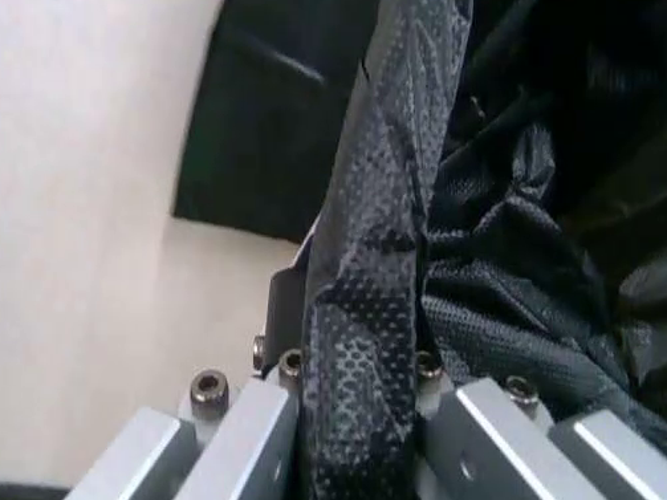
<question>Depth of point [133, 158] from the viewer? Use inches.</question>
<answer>The estimated depth of point [133, 158] from the camera is 13.9 inches.</answer>
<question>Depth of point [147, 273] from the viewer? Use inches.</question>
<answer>The estimated depth of point [147, 273] from the camera is 16.0 inches.</answer>
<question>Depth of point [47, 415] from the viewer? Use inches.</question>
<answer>The estimated depth of point [47, 415] from the camera is 17.7 inches.</answer>
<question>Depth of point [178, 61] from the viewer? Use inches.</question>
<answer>The estimated depth of point [178, 61] from the camera is 13.0 inches.</answer>
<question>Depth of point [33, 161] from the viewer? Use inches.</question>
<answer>The estimated depth of point [33, 161] from the camera is 13.0 inches.</answer>
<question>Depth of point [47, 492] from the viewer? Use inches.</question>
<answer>The estimated depth of point [47, 492] from the camera is 19.7 inches.</answer>
